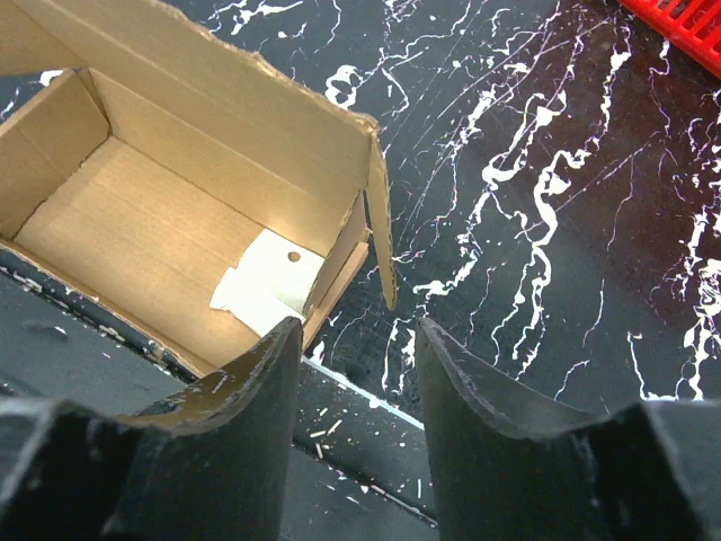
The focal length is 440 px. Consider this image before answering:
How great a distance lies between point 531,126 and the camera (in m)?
0.338

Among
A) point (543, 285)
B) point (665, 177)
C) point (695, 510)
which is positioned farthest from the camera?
point (665, 177)

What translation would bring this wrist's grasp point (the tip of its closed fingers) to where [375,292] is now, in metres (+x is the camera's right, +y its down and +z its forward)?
(0.008, -0.009, 0.124)

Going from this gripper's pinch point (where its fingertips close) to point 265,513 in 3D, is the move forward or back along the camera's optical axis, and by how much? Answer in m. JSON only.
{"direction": "back", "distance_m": 0.053}

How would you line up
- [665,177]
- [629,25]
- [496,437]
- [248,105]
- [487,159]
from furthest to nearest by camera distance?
[629,25]
[665,177]
[487,159]
[248,105]
[496,437]

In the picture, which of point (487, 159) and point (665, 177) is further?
point (665, 177)

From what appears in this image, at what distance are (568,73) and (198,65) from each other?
0.318 metres

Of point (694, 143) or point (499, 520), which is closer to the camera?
point (499, 520)

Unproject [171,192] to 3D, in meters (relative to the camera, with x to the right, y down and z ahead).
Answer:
(-0.118, -0.051, 0.269)

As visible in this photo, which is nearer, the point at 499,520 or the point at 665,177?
the point at 499,520

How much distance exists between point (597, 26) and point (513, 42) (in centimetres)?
9.2

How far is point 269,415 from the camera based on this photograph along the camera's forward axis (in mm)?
100

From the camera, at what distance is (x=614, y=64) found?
1.241 ft

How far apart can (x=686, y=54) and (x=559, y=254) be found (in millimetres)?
263

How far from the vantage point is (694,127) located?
1.213 feet

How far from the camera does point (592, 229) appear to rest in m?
0.316

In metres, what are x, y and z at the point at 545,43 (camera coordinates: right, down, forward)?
(0.154, -0.198, 0.372)

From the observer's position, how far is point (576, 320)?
29.0 centimetres

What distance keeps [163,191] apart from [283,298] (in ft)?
0.327

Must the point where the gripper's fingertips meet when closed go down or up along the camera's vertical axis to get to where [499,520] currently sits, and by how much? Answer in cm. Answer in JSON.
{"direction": "down", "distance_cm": 1.9}

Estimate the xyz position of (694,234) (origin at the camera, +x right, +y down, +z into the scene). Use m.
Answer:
(0.250, -0.031, 0.331)

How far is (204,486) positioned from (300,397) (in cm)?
19.7

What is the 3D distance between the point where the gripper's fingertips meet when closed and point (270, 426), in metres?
0.054

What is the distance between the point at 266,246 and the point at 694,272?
306mm

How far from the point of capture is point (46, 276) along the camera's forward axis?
24.1cm

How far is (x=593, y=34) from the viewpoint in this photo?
15.22 inches

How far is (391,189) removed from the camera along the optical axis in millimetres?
299
